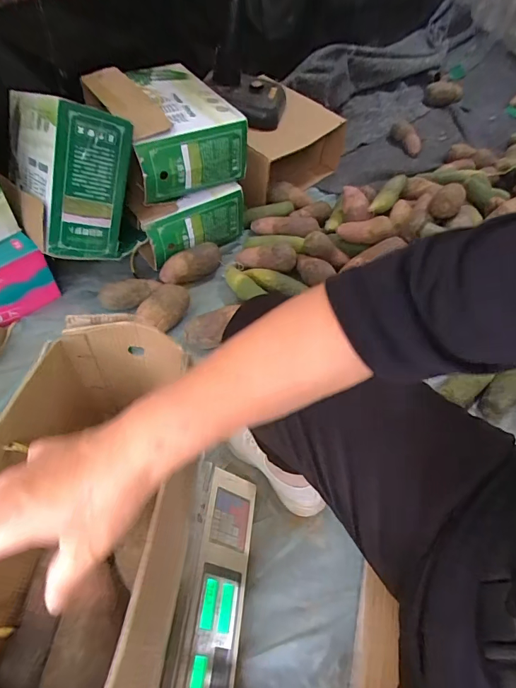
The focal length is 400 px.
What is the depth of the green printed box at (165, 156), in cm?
94.3
